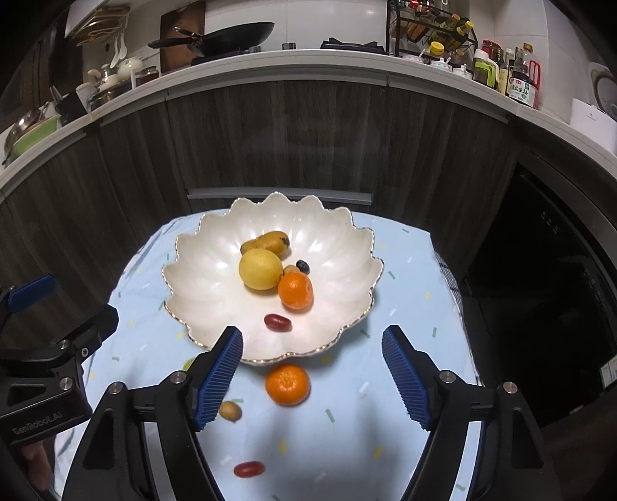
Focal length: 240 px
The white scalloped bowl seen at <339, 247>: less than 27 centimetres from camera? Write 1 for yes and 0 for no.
0

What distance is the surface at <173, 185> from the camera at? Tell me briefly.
About 65.4 centimetres.

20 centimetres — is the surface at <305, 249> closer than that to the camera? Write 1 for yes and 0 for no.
0

